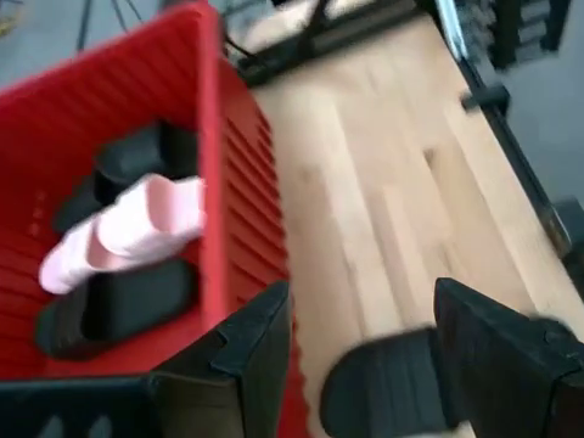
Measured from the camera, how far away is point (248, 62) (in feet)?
2.292

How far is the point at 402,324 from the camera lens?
43.7 centimetres

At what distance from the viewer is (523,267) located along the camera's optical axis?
40.8cm

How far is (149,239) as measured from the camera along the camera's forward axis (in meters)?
0.545

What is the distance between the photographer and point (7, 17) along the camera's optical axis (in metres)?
3.447

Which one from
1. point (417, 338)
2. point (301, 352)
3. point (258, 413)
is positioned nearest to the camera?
point (258, 413)

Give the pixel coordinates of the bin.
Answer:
(234,194)

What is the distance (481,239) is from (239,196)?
280 millimetres

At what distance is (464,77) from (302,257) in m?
0.345

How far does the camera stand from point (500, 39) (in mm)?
635

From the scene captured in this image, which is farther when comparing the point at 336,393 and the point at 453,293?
the point at 336,393

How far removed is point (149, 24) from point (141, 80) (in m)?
0.086

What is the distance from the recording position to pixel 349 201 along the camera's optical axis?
1.748 ft

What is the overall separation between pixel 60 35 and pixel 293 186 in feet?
10.511

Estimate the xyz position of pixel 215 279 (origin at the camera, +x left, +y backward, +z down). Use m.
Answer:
(0.060, -0.319, 0.048)

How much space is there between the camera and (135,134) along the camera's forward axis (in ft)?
2.082

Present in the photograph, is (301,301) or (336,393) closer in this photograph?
(336,393)

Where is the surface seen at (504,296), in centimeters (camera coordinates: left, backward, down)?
(-22.9, -40.4, 8.4)

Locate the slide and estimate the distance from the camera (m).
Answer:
(392, 383), 0.358 m
